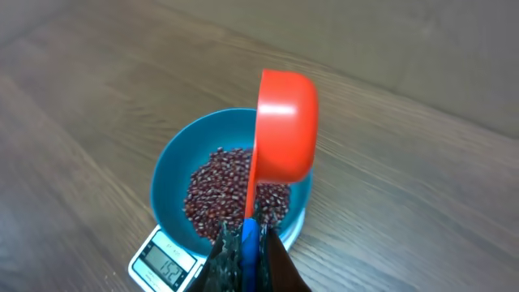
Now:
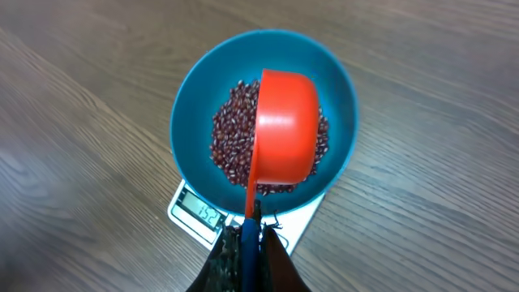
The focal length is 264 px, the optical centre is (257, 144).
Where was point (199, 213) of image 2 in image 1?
[161, 269]
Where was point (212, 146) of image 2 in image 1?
[187, 199]
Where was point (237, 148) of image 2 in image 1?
[208, 202]
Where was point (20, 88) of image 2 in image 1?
[13, 138]
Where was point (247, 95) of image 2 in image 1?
[225, 159]
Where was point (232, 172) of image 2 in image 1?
[201, 225]
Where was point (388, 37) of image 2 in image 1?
[343, 130]
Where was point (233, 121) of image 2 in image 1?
[208, 179]
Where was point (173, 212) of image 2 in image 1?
[133, 267]
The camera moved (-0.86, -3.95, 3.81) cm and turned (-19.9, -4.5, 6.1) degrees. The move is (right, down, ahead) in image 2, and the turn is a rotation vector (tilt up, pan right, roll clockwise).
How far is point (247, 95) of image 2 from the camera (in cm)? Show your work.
In image 1: (225, 159)
Lens distortion: small
Corrected for the turn = (225, 159) rotated by (19.9, 4.5, -6.1) degrees = (242, 68)
Disparity in y = 68 − 95 = -27 px
Pixels from centre = 68 − 144 = -76 px
Depth = (focal length × move down − pixels from centre × move ahead) ÷ disparity = (264 × (-3.95) − (-76) × 3.81) ÷ (-27) = (-1042.8 − (-289.56)) ÷ (-27) = -753.24 ÷ (-27) = 27.9 cm
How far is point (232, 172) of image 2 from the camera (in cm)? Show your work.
In image 1: (201, 225)
Lens distortion: small
Corrected for the turn = (201, 225) rotated by (19.9, 4.5, -6.1) degrees = (228, 135)
Disparity in y = 135 − 172 = -37 px
Pixels from centre = 135 − 144 = -9 px
Depth = (focal length × move down − pixels from centre × move ahead) ÷ disparity = (264 × (-3.95) − (-9) × 3.81) ÷ (-37) = (-1042.8 − (-34.29)) ÷ (-37) = -1008.51 ÷ (-37) = 27.3 cm
